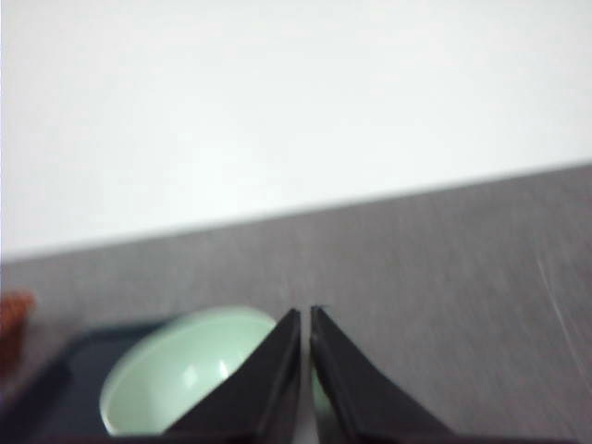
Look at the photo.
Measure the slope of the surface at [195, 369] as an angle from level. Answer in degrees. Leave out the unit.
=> 70
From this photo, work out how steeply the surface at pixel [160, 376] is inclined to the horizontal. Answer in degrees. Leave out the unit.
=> 69
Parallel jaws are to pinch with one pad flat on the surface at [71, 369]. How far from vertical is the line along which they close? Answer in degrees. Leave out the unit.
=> 1
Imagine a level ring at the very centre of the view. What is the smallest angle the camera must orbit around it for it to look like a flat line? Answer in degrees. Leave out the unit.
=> 21
